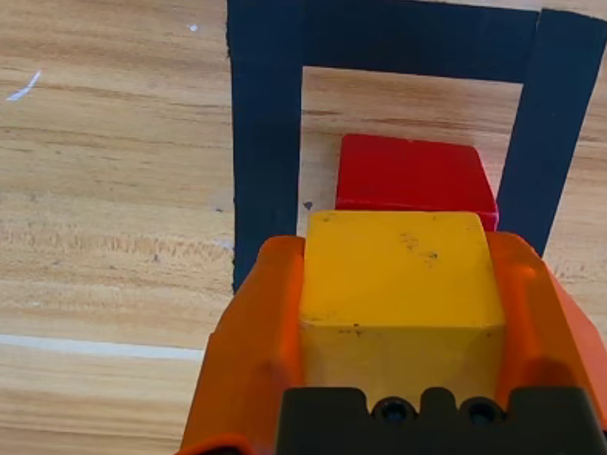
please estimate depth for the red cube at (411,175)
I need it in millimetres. 158 mm
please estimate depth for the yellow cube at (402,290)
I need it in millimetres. 124 mm
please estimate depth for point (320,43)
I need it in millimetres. 165 mm
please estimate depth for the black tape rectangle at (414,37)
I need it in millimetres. 162 mm
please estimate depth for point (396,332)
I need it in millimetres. 119 mm
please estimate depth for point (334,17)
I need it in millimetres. 161 mm
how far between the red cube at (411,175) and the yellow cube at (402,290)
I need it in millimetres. 44 mm
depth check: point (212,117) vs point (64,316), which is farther point (64,316)
